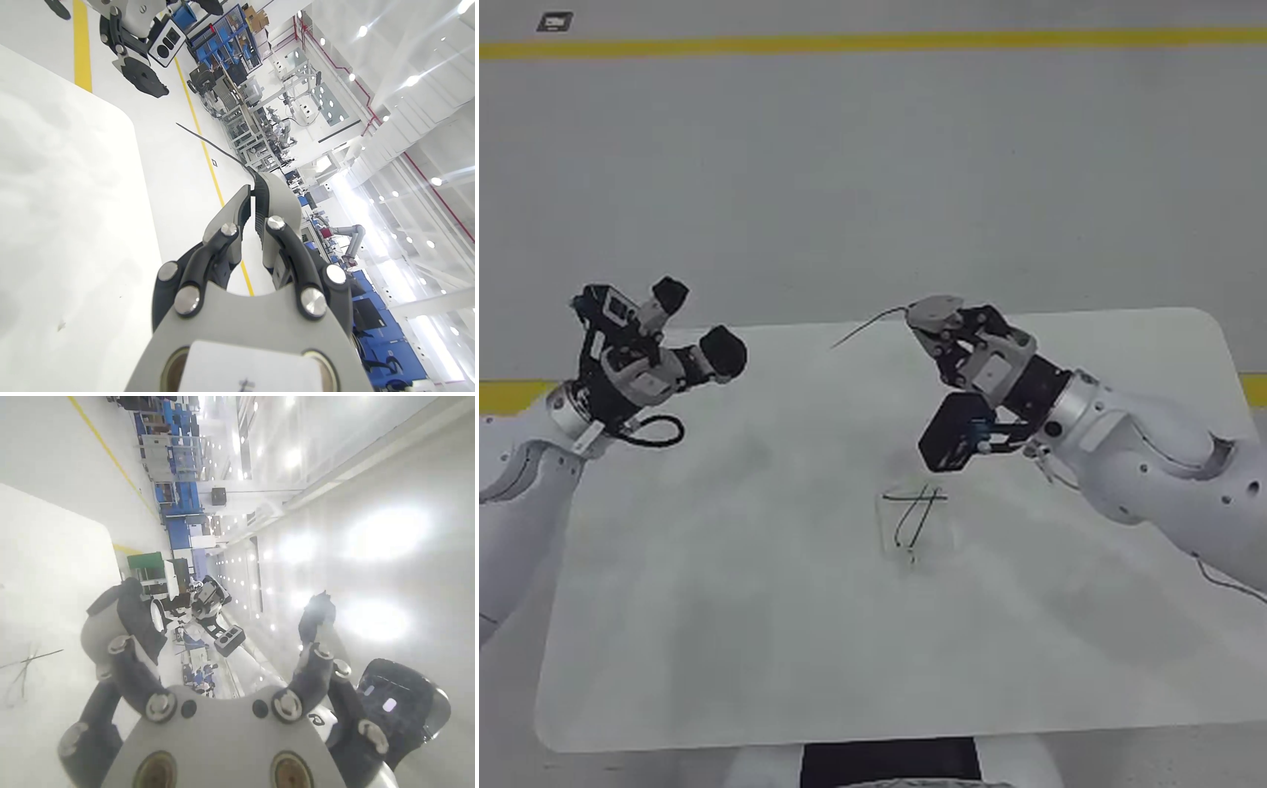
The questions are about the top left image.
How far apart are the surface at column 355, row 21 and the surface at column 245, row 84 in real space, point to point? Roughly is fine. Tell me briefly. Answer: Around 3.7 metres, point to point.
How far apart are the surface at column 250, row 43 and the surface at column 265, row 112 in real space, point to point? Roughly is fine. Tell me briefly. Answer: Around 2.0 metres, point to point.
How far apart are the surface at column 137, row 133 and the surface at column 300, row 183 in real space, point to point? Roughly is fine. Tell me briefly. Answer: Around 6.9 metres, point to point.
Estimate depth: the surface at column 245, row 84. Roughly is fine. Answer in a sentence. Answer: The surface at column 245, row 84 sits about 4.0 metres away.
please estimate depth for the surface at column 300, row 183
Roughly is fine. Tell me briefly. Answer: About 7.5 metres from the camera.
What's the extra depth of the surface at column 265, row 112 beyond the surface at column 92, row 213? Roughly is fine. Tell me briefly. Answer: by 4.8 metres
